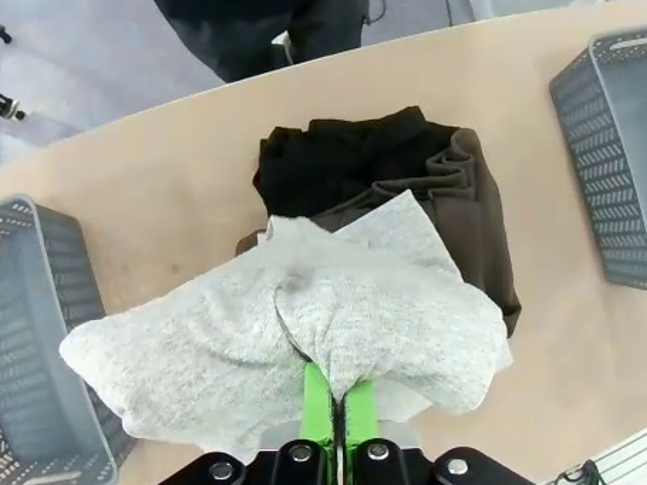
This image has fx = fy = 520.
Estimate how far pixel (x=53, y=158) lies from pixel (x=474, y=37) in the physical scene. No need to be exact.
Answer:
546 millimeters
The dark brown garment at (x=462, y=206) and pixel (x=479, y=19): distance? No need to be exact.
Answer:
1267 millimeters
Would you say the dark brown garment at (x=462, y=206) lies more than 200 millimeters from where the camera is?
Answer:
Yes
